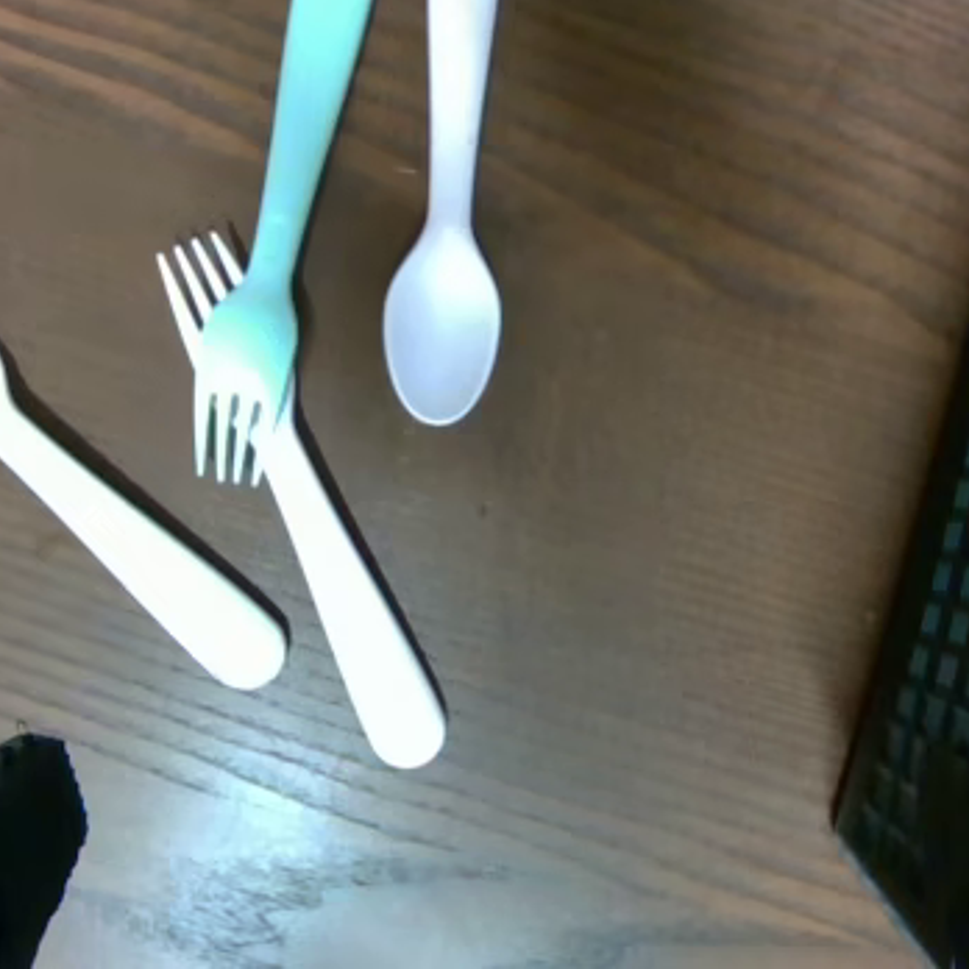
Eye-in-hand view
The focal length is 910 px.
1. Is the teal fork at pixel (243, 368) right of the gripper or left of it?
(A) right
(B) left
B
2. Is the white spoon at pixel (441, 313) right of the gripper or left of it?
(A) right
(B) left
B
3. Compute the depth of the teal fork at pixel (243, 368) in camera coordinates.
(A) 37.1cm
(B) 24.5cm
B
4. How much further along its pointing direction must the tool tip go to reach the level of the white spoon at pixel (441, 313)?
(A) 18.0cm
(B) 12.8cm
A
